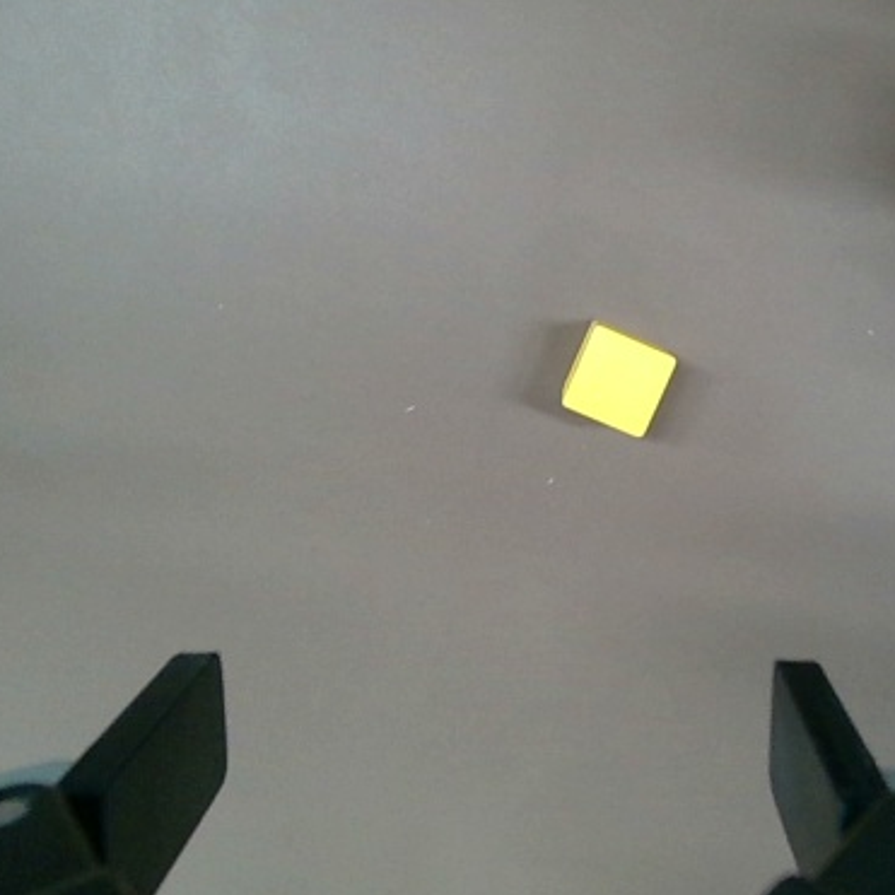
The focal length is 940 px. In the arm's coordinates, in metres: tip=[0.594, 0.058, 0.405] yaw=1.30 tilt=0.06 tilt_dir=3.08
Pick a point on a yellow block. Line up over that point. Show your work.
Yellow block: at (618, 377)
Going straight down, the gripper lands at: (552, 400)
Error right in the picture ≈ 0.039 m
Error up in the picture ≈ 0.018 m
Picture right, in the arm's axes = (cos(yaw), sin(yaw)) = (cos(1.30), sin(1.30)) = (0.267, 0.964)
Picture up, in the arm's axes = (-sin(yaw), cos(yaw)) = (-0.964, 0.267)
Move = error right × picture right + error up × picture up = 0.039 × (0.267, 0.964) + 0.018 × (-0.964, 0.267) = (-0.007, 0.042) m
Target = tip + move = (0.594, 0.058) + (-0.007, 0.042) = (0.587, 0.100) m
Length of the move = √((-0.007)² + 0.042²) = 0.043 m
Already lined up (within 0.02 m)? 0.043 ≥ 0.02, so no
